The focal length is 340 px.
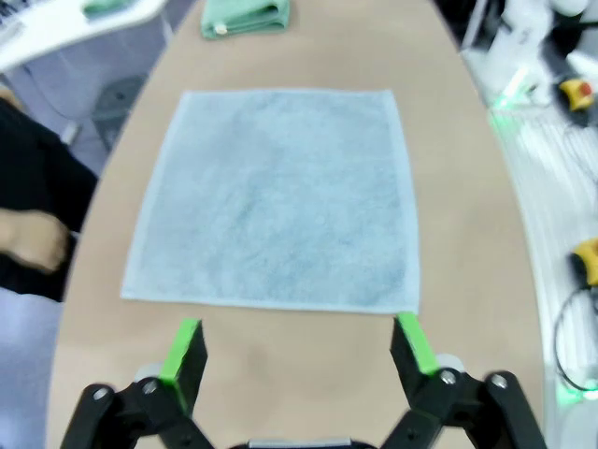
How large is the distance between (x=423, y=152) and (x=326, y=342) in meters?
0.287

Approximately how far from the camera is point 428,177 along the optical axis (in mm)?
424

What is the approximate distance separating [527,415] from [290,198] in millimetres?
368

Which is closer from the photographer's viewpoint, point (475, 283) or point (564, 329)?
point (475, 283)

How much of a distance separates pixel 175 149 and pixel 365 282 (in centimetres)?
32.6

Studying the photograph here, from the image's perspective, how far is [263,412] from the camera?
0.309 meters

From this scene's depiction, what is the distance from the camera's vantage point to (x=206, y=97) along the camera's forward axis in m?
0.515

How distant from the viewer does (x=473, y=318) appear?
33.8cm

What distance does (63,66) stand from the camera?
7.177 feet

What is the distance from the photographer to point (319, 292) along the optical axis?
36.3 centimetres

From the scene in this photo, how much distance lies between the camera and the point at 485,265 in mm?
364

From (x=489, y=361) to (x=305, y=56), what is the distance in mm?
553

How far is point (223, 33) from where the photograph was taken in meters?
0.595

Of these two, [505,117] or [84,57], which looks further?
[84,57]

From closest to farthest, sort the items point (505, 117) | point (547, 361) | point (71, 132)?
point (547, 361)
point (505, 117)
point (71, 132)

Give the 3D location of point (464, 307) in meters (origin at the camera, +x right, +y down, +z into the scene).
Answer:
(0.188, 0.086, 0.344)

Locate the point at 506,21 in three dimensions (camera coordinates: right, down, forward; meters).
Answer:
(0.468, -0.468, 0.549)
